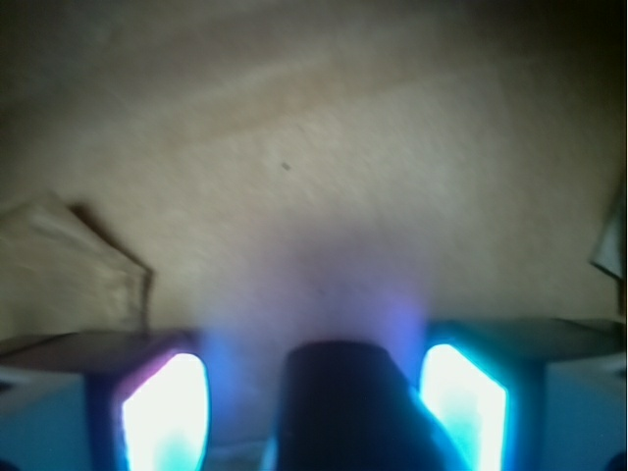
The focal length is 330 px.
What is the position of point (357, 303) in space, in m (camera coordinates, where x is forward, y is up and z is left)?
(0.063, -0.012, -0.012)

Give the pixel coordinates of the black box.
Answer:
(338,413)

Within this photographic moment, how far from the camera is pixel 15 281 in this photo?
0.06m

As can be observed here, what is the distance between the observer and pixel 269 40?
59 mm

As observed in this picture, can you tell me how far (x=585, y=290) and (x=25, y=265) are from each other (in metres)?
0.12

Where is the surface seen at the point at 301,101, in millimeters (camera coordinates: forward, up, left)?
(60, 26, -1)

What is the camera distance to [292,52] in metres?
0.06

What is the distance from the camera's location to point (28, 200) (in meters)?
0.06

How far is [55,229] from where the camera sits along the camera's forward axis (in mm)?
62

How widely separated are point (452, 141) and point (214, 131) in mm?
45

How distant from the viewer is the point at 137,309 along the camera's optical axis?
0.207ft

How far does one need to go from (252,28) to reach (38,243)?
60mm

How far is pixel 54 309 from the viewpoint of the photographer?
63 millimetres

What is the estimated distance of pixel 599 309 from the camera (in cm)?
6.3
